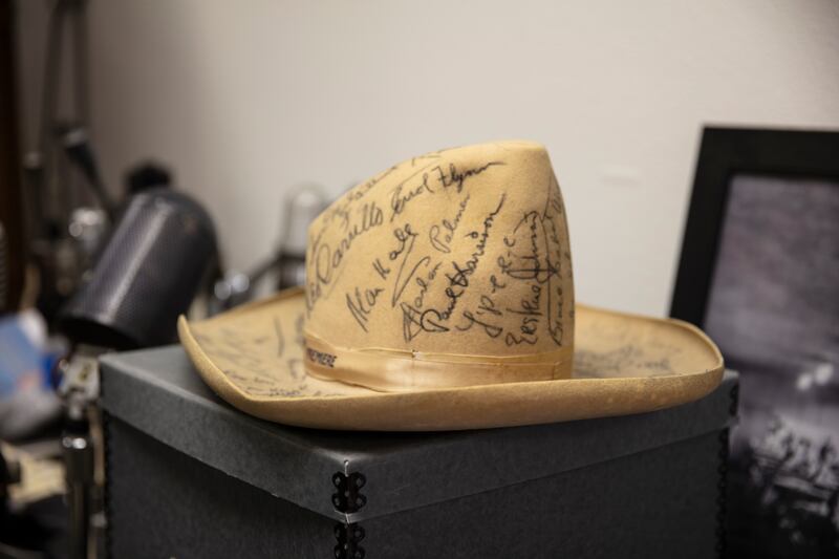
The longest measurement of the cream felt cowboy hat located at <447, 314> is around 34.9 centimetres.
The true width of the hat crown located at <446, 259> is 17.8 centimetres.
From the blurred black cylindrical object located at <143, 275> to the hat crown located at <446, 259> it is 38.9 centimetres.
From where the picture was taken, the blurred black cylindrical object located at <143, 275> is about 116.1 centimetres away.
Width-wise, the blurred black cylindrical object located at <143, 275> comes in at 9.0 centimetres.
